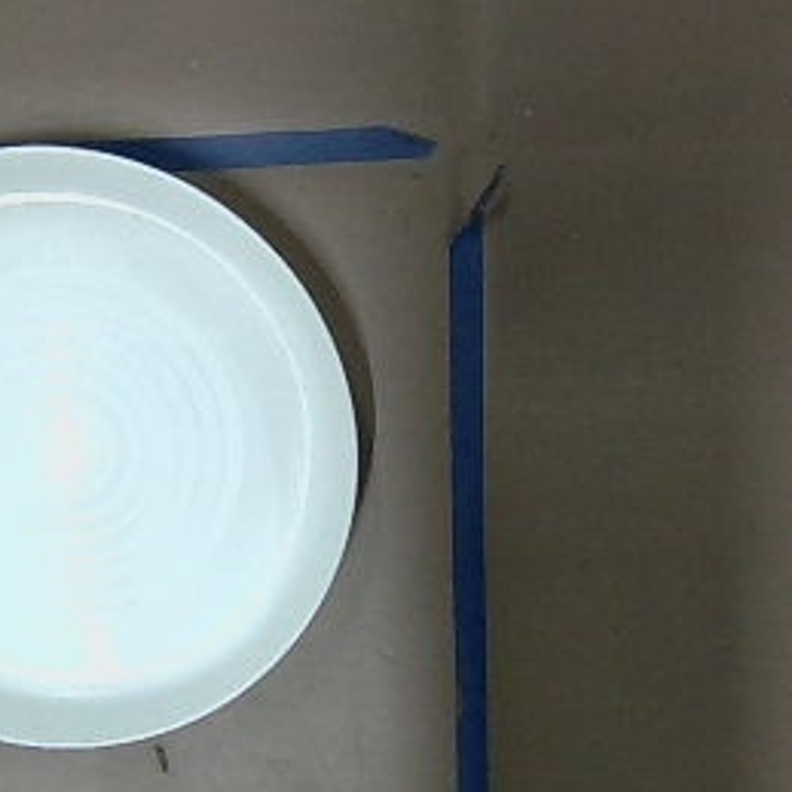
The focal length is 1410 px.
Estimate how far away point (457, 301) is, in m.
0.419
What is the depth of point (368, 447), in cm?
43.1
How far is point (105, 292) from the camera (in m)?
0.420
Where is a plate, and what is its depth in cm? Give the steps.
Pixel: (59, 472)
Edge pixels: (53, 148), (53, 744)
Apparent size = 744 − 148 = 596 px
Physical size ≈ 18.4 cm
Depth = focal length × physical size ÷ apparent size = 1410 × 18.4 ÷ 596 = 43.5 cm
